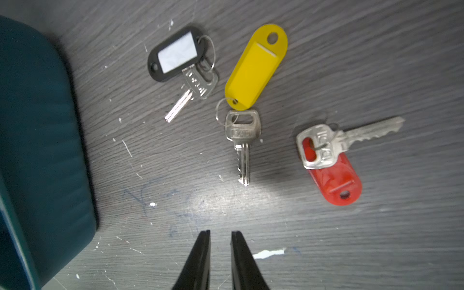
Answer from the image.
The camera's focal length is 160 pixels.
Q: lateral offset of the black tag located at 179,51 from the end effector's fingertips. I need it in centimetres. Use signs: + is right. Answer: -3.2
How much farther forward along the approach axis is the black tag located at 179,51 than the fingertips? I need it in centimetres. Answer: 6.3
